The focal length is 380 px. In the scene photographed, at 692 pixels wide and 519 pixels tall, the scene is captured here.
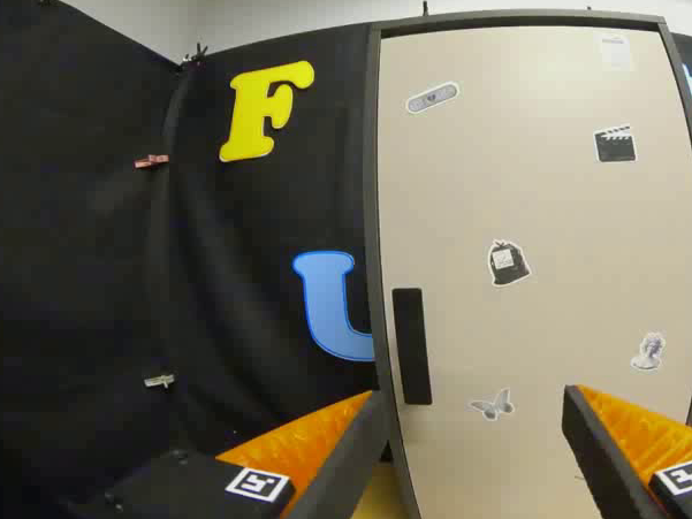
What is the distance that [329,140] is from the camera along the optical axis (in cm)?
89.9

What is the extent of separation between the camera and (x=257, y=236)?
93.8 cm

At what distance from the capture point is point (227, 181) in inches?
37.85

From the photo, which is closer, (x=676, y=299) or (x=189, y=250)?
(x=676, y=299)

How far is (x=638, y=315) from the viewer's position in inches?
11.65

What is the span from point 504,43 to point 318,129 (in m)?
0.630

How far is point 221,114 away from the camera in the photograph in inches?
38.40

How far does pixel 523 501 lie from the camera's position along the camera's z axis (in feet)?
1.216

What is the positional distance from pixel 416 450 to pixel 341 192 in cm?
66.7

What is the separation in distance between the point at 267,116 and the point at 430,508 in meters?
1.029

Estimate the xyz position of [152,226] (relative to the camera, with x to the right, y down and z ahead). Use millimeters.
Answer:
(-563, -90, 968)

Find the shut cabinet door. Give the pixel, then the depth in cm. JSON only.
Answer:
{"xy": [539, 266], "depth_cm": 33.4}

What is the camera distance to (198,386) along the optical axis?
37.03 inches

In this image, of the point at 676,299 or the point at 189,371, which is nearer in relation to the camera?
the point at 676,299

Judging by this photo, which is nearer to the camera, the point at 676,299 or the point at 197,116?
the point at 676,299

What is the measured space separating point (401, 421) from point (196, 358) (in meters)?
0.730

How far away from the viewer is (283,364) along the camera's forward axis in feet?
2.988

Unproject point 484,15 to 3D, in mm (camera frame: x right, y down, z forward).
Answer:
(137, -335, 338)
